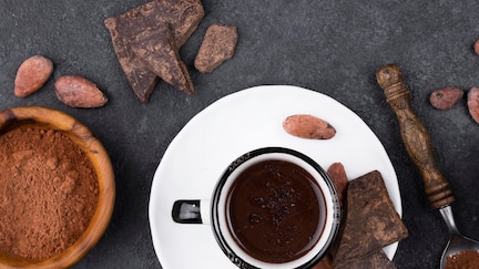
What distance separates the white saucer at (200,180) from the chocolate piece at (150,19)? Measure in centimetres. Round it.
9 centimetres.
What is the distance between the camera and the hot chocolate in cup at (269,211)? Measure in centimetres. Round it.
57 centimetres.
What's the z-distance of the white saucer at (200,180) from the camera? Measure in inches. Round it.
23 inches.
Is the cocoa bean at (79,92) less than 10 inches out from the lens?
No.
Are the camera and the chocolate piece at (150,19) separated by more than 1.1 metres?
No.
